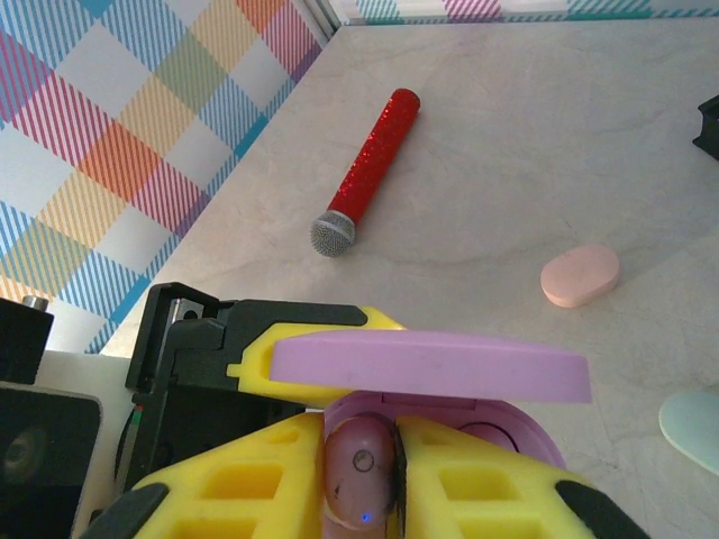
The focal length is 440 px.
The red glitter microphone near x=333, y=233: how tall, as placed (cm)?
~4.8 centimeters

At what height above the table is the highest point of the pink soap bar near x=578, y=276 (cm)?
~2.6 centimeters

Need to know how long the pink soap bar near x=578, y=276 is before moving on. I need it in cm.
~5.9 centimeters

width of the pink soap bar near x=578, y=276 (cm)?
~4.2 centimeters

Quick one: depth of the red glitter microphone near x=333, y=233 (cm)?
~47.7 centimeters

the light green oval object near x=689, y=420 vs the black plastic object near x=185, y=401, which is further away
The light green oval object

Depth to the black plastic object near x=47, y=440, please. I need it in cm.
~8.5 centimeters

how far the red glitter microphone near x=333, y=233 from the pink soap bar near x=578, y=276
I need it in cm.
~24.2 centimeters

